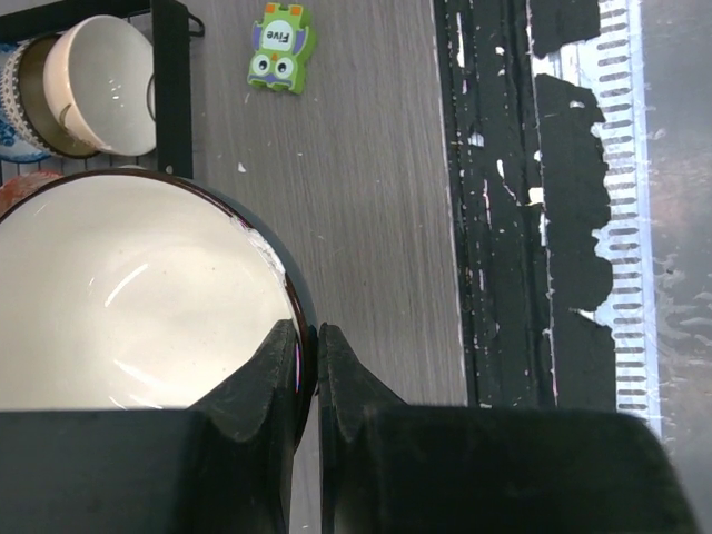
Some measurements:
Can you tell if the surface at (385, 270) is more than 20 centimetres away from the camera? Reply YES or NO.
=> YES
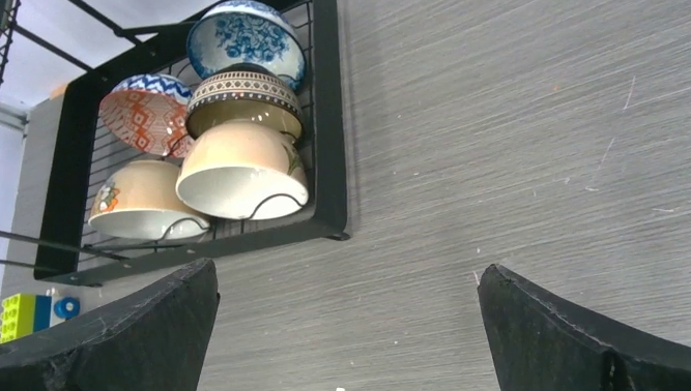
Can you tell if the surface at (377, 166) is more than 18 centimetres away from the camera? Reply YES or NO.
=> YES
